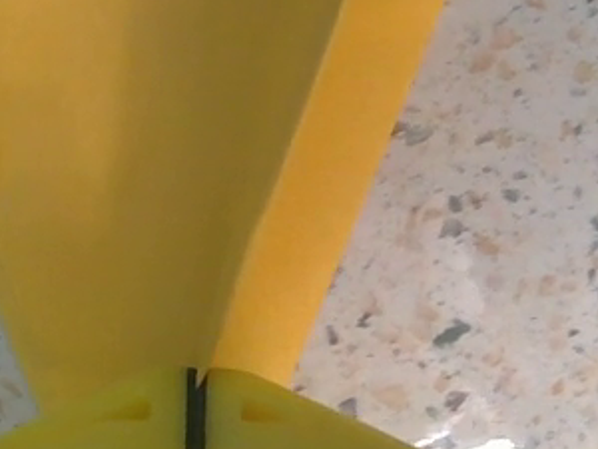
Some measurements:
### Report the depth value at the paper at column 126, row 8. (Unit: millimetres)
Maybe 101 mm.

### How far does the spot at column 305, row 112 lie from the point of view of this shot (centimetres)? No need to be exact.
Around 11 cm.

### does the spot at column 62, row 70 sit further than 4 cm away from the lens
Yes

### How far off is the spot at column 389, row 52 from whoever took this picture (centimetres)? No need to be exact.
Roughly 11 cm.

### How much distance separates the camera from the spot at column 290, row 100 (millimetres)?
Close to 108 mm.

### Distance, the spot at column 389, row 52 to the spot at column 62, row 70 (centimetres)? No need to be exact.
It's about 5 cm.

